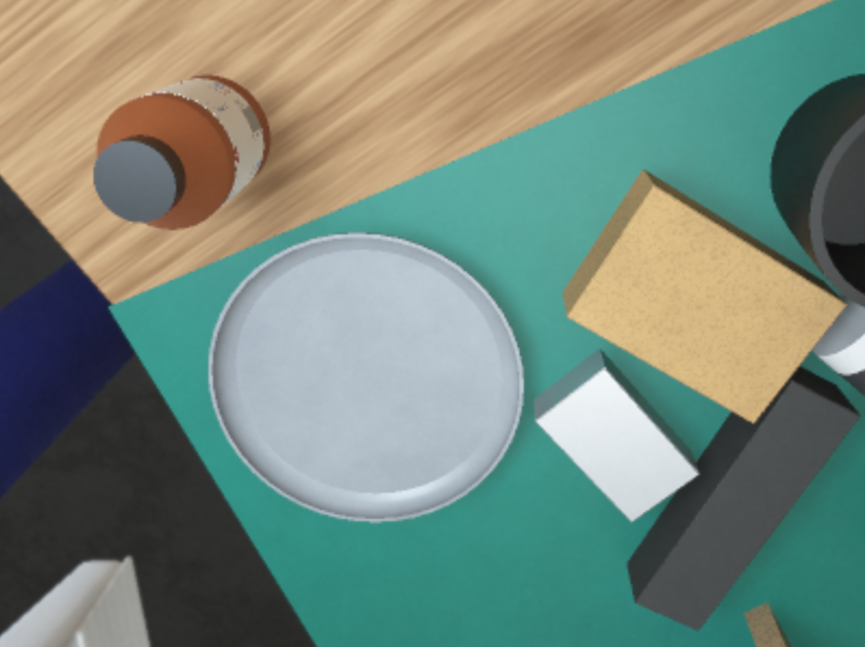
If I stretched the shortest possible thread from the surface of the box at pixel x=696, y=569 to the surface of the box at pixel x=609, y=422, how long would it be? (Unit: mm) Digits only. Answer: 6
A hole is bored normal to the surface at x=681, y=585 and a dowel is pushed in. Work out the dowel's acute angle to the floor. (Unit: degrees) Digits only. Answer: 90
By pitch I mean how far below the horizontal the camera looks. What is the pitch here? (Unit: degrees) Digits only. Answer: 70
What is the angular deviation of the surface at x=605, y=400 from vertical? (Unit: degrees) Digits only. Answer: 90
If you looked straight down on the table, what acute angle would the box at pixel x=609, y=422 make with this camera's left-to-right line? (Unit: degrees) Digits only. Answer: 47
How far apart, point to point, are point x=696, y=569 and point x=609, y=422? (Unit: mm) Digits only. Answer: 95
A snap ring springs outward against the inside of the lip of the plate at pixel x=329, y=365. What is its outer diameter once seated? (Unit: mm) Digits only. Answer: 156
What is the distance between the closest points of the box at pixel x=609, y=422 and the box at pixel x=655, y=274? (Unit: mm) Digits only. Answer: 15
